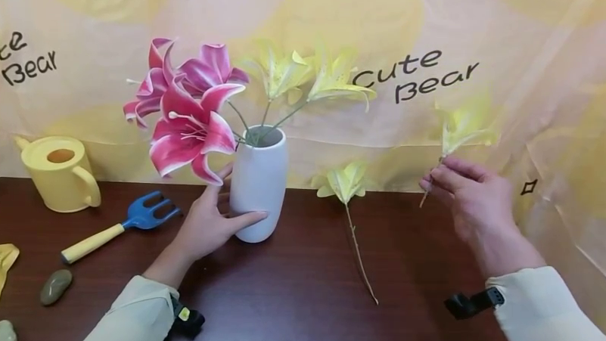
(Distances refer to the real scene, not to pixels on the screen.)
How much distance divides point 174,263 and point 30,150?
0.35 meters

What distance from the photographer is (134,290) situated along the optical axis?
1.317ft

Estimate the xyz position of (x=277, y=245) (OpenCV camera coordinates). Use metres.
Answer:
(-0.045, 0.149, 0.628)

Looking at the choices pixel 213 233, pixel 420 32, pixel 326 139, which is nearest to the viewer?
pixel 213 233

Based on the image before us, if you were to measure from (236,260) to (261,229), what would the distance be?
7.6cm

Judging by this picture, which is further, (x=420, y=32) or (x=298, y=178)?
(x=298, y=178)

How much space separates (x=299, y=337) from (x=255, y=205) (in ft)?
0.71

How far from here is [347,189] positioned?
2.216ft

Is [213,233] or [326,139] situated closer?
[213,233]

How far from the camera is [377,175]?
0.73 metres

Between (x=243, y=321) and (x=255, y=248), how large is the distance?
0.482 ft

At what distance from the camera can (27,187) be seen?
0.63m

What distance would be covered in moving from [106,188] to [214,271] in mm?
308

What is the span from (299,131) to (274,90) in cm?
15.4

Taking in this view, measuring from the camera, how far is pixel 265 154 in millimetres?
467

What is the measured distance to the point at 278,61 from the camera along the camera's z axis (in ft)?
1.61

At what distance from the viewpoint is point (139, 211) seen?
0.59 metres

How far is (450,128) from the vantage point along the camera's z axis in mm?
562

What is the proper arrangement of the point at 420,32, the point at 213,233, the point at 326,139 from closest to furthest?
the point at 213,233 < the point at 420,32 < the point at 326,139

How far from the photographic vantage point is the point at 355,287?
22.87 inches

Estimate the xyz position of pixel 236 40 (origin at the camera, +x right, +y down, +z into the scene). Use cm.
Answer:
(-9.4, -20.3, 51.0)

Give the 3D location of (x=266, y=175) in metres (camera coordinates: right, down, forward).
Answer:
(-0.051, 0.008, 0.492)

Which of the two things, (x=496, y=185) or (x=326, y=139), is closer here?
(x=496, y=185)
